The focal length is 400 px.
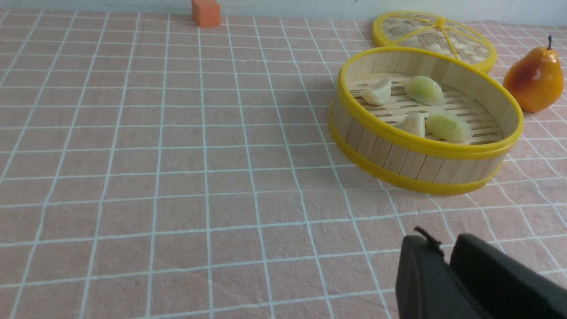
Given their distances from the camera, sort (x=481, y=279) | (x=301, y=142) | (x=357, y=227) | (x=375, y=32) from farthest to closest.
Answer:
(x=375, y=32) > (x=301, y=142) > (x=357, y=227) > (x=481, y=279)

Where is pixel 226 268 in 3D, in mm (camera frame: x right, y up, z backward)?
(-51, -89, -344)

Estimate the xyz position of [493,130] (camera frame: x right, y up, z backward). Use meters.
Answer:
(0.245, 0.040, -0.476)

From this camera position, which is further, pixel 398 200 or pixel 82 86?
pixel 82 86

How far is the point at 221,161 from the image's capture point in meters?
0.438

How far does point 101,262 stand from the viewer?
33.2 centimetres

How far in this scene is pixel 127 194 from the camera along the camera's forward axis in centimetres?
38.6

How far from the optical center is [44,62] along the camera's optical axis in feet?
1.732

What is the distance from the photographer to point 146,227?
36.2 cm

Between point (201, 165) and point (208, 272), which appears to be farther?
point (201, 165)

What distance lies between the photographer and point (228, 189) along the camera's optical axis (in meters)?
0.410

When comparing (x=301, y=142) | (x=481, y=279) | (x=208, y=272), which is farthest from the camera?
(x=301, y=142)

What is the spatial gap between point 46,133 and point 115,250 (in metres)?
0.179

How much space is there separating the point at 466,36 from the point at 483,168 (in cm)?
34.1

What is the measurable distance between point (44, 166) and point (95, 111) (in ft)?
0.319

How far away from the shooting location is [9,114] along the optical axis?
445 millimetres

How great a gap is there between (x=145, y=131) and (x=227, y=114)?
0.329 ft

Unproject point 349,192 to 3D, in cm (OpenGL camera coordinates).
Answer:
(6.8, -3.1, -43.0)

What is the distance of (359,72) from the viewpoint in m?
0.536

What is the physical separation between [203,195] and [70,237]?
0.394 ft

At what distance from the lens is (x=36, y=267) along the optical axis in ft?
1.053

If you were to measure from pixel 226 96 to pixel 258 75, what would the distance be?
0.233 ft

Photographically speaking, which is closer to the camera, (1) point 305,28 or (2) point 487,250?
(2) point 487,250
